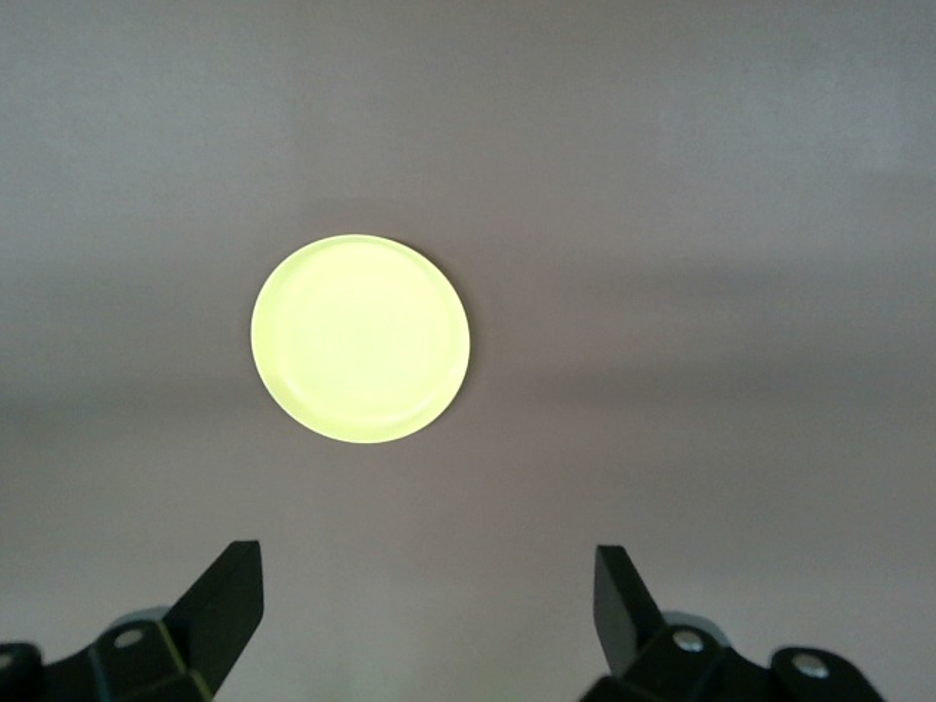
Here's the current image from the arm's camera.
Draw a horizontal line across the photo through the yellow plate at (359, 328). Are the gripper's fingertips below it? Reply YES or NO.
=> YES.
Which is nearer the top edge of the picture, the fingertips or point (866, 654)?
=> The fingertips are nearer the top of the picture than point (866, 654).
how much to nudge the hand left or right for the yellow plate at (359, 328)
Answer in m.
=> Looks like 0.084m left.
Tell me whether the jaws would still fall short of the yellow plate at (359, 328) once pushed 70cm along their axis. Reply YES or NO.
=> NO
